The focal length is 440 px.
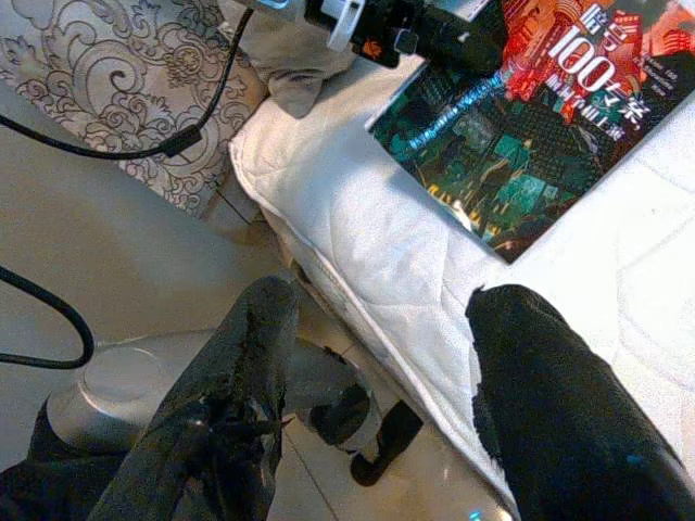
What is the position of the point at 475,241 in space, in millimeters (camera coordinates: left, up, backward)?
(-90, 10, -311)

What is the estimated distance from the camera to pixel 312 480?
874 millimetres

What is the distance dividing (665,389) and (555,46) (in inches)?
8.80

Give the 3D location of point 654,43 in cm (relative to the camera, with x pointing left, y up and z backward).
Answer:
(-19.9, 13.8, -28.4)

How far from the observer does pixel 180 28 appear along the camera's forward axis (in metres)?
0.454

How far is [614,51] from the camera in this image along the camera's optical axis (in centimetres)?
28.8

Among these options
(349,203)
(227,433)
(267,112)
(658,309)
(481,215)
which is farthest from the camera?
(267,112)

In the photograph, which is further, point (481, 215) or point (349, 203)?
point (349, 203)

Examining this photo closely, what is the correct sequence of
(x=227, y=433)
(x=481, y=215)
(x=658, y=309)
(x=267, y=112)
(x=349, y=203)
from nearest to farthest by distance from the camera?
(x=227, y=433) → (x=658, y=309) → (x=481, y=215) → (x=349, y=203) → (x=267, y=112)

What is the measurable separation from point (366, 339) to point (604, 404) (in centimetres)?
39.6

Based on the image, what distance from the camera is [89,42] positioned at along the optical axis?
41.3 cm

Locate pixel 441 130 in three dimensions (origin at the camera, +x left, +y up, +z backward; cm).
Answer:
(-7.0, 9.3, -32.6)

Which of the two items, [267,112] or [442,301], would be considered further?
[267,112]

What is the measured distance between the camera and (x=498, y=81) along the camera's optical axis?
0.309m

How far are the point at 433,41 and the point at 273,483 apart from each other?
28.8 cm

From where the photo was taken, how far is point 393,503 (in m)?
0.816

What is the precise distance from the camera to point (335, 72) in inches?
17.59

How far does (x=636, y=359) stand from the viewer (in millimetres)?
245

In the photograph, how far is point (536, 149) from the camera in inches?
11.90

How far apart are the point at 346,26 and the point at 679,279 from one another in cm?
24.4

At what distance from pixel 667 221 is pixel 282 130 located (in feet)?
1.159

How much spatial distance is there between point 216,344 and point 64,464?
1.003 feet

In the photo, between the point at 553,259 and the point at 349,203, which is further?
the point at 349,203
